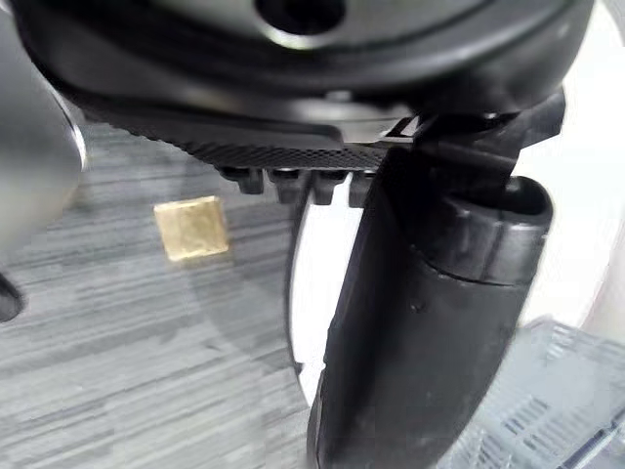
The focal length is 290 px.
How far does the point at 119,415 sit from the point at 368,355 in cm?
85.3

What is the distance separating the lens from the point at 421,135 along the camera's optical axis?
0.177ft

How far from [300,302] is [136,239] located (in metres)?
0.427

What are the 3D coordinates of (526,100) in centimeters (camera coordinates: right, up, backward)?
(3.0, 2.3, -4.3)

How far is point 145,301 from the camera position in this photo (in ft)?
1.996

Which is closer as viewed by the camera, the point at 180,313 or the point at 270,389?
the point at 180,313

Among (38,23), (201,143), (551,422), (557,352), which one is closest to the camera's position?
(38,23)

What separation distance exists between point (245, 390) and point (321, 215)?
2.291ft

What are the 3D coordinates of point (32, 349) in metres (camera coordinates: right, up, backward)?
(-0.551, -0.186, -0.549)

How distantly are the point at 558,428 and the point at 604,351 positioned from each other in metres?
0.221

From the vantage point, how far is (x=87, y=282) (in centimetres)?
55.2

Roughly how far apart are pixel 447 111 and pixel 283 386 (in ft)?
3.032

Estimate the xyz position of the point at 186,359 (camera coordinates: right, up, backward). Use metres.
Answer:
(-0.324, -0.255, -0.692)

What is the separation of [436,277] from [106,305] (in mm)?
703

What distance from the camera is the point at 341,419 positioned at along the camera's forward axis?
0.063 m

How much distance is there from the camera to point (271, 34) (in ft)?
0.132

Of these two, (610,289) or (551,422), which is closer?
(551,422)

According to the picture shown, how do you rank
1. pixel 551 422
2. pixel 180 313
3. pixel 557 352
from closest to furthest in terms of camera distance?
pixel 551 422, pixel 557 352, pixel 180 313

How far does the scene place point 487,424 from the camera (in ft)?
1.275

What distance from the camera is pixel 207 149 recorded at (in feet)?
0.265

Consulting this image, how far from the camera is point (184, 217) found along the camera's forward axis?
58.4 centimetres

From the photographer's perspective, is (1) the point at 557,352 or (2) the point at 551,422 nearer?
(2) the point at 551,422

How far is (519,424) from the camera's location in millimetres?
382
